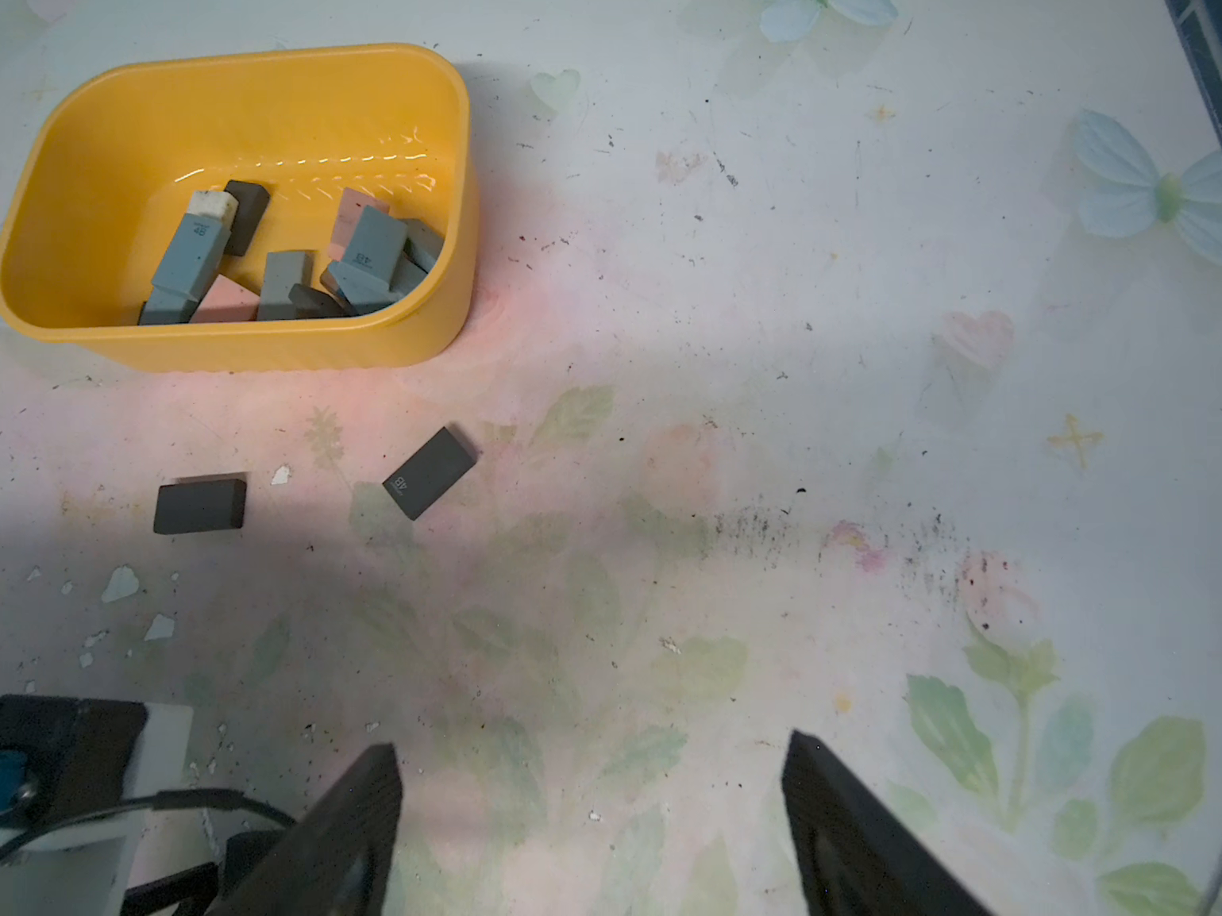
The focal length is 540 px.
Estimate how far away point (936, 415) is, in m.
0.283
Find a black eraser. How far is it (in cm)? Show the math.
Position in the image: (431, 471)
Opposite edges: (397, 503), (461, 443)
Size in pixels = sqrt((461 - 397)^2 + (503 - 443)^2) = 88 px
True size: about 4.5 cm
Distance = focal length * true size / size in pixels = 540 * 4.5 / 88 = 27.6 cm
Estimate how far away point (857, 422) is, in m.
0.285
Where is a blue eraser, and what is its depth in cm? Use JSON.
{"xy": [378, 239], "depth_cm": 28.6}
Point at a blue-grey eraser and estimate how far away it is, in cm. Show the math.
Position in the image: (193, 255)
Opposite edges: (176, 293), (213, 217)
Size in pixels = sqrt((213 - 176)^2 + (293 - 217)^2) = 85 px
True size: about 4.7 cm
Distance = focal length * true size / size in pixels = 540 * 4.7 / 85 = 29.9 cm
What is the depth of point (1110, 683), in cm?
24.4
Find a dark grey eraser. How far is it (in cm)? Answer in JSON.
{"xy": [251, 193], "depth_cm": 34.1}
